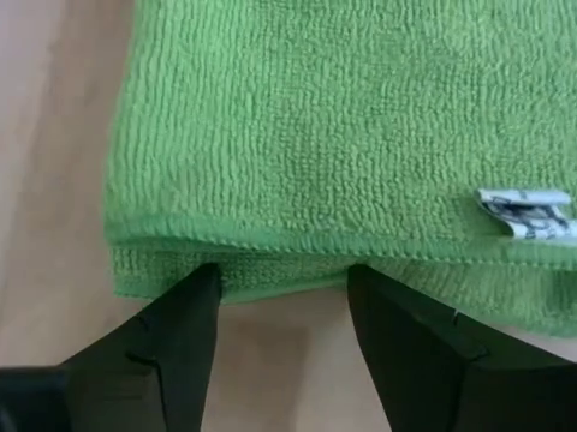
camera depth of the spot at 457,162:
0.105 m
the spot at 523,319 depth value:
0.108 m
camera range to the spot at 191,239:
0.090 m
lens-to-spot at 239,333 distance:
0.105 m
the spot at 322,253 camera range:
0.097 m
